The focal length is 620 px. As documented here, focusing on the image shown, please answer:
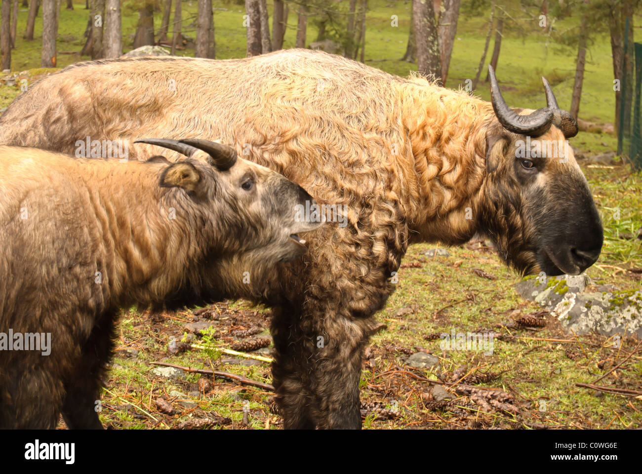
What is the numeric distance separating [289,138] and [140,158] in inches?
37.5

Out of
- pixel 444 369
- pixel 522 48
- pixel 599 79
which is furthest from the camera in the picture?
pixel 522 48

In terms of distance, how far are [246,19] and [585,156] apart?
8.24 meters

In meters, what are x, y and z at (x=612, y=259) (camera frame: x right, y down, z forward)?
(3.67, 0.29, 7.82)

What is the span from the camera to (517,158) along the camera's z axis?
13.1 feet

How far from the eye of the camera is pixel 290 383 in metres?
4.01

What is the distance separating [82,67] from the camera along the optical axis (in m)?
3.97

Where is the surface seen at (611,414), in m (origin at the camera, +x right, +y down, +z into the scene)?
(2.22, 1.35, 4.74)

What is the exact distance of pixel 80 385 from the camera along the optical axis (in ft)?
12.7

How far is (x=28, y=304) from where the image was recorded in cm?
296

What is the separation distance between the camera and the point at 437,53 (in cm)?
930

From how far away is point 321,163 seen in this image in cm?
370

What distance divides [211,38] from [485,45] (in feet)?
33.5

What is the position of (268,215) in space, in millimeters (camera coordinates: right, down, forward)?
(-305, -124, 3592)

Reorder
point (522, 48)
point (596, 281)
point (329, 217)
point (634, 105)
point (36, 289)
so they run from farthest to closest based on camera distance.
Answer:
point (522, 48)
point (634, 105)
point (596, 281)
point (329, 217)
point (36, 289)

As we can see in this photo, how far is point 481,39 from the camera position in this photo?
115 ft

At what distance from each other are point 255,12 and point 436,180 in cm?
1014

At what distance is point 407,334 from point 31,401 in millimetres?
3660

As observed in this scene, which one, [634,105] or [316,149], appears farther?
[634,105]

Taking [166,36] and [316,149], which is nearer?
[316,149]

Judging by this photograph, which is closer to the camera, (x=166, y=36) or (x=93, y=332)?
(x=93, y=332)

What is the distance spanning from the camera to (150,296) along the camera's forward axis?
3.52 meters

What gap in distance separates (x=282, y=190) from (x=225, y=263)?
59 centimetres
